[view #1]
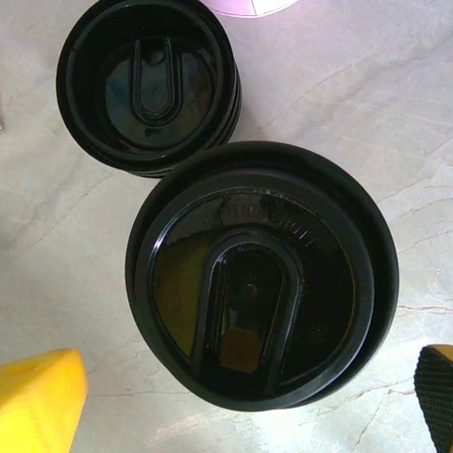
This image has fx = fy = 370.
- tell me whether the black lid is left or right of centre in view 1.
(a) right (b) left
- b
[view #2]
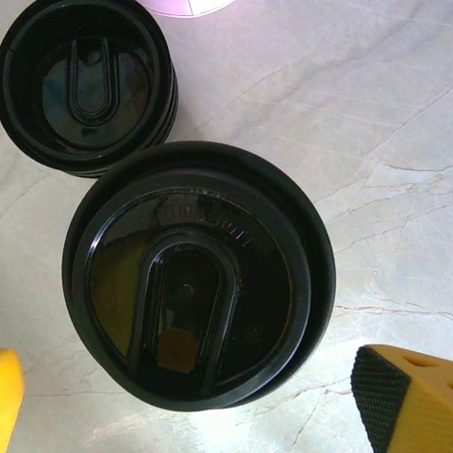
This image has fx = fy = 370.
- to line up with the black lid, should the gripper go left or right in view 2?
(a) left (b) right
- a
